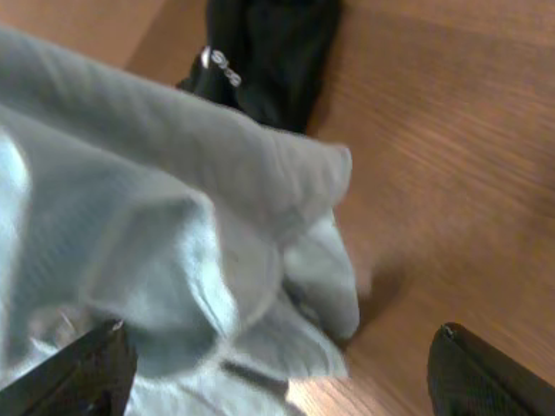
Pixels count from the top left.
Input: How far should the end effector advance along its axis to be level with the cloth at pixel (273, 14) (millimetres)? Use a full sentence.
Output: The approach-axis offset between the TCP and the cloth at pixel (273, 14) is 413 millimetres.
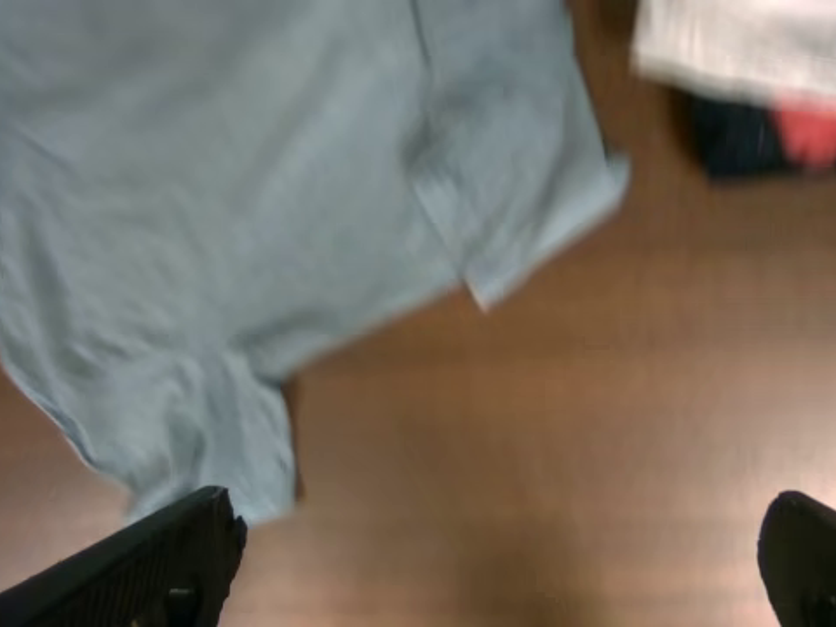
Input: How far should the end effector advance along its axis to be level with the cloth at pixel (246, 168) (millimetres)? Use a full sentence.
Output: The approach-axis offset between the TCP and the cloth at pixel (246, 168) is 354 millimetres.
